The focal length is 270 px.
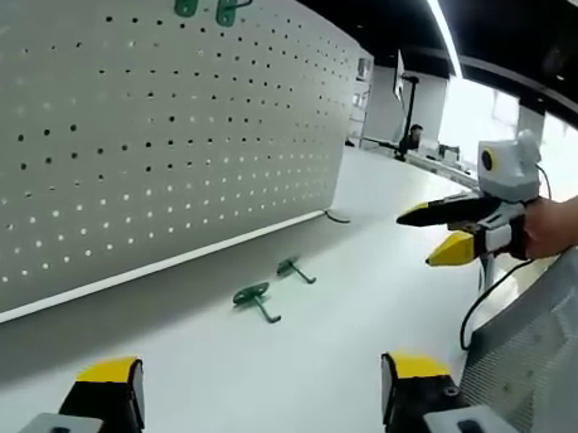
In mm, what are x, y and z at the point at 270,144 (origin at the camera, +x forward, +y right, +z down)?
(370, -25, -103)

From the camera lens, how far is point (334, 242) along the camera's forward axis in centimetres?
45.2

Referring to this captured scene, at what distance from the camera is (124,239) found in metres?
0.248

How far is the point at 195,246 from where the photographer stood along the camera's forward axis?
33.3cm

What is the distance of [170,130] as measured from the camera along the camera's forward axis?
0.815 feet

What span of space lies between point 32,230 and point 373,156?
71.52 inches

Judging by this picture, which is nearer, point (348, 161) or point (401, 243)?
point (401, 243)

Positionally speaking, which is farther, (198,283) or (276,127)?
(276,127)

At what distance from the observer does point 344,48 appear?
1.363 ft

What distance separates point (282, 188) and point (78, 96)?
1.067 ft

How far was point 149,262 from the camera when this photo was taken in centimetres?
28.3

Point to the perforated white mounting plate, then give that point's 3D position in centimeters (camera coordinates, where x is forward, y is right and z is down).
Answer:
[106,129], at (19.4, -16.4, -8.5)

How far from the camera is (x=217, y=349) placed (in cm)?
21.2

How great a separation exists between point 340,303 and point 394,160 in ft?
5.728

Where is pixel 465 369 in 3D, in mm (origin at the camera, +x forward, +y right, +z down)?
(218, 209, 166)

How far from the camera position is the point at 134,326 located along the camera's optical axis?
20.9cm

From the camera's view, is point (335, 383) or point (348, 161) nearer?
point (335, 383)

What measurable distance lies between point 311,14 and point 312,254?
1.243ft
